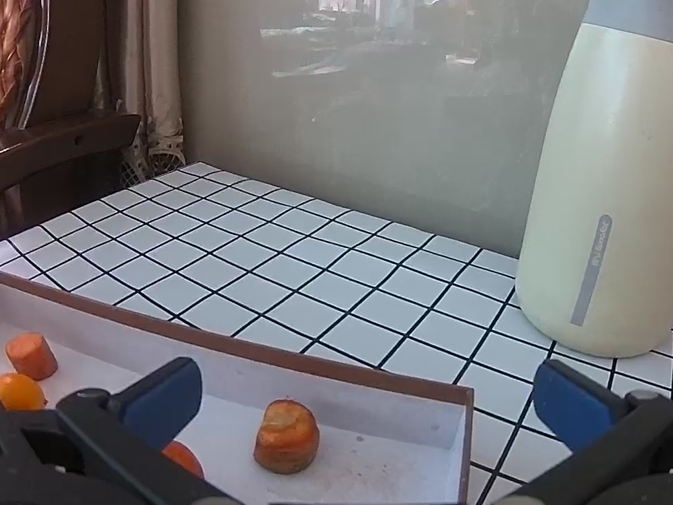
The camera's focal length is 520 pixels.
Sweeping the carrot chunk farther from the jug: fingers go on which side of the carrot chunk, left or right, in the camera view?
right
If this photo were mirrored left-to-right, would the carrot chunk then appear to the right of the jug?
yes
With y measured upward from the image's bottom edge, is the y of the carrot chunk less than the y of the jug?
yes
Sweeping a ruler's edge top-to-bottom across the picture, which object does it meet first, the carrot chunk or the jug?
the jug
